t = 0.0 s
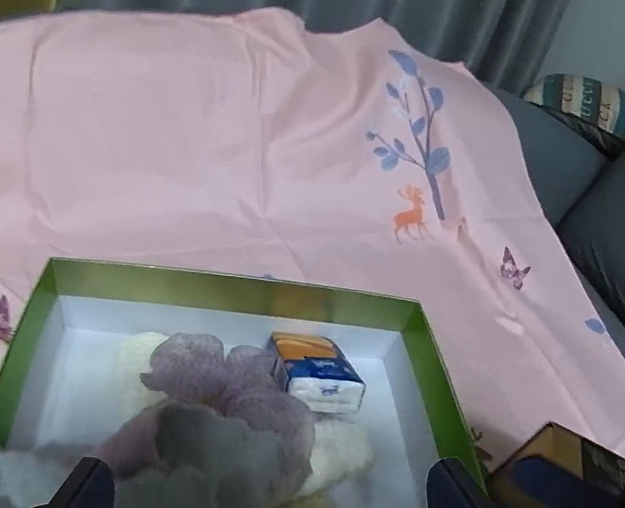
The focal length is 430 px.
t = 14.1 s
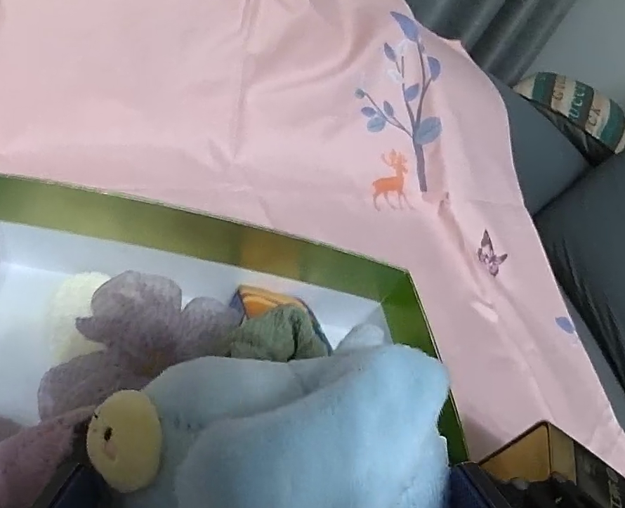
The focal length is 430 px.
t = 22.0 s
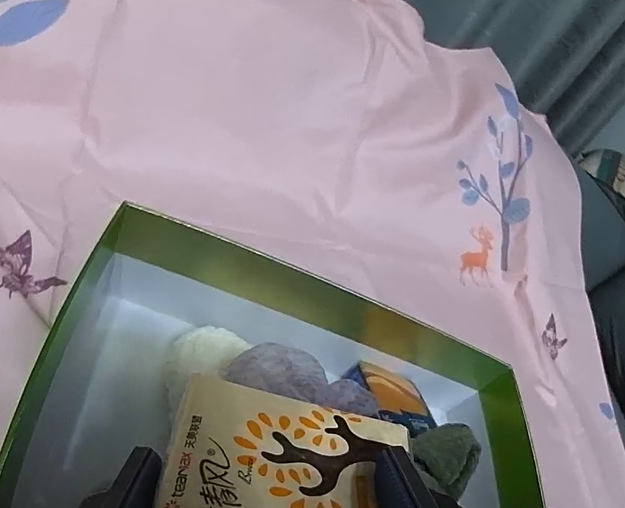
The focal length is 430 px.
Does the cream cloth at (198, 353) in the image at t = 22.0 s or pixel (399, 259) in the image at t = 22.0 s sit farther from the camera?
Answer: Pixel (399, 259) in the image at t = 22.0 s.
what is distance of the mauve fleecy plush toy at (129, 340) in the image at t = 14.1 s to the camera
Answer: 6.8 inches.
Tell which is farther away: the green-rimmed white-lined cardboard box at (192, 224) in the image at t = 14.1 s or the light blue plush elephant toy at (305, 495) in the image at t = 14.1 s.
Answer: The green-rimmed white-lined cardboard box.
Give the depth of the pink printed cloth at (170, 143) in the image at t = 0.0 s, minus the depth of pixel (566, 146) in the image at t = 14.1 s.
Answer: -16.9 inches.
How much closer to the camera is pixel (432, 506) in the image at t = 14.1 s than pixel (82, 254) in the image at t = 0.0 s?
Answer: 10.3 inches.
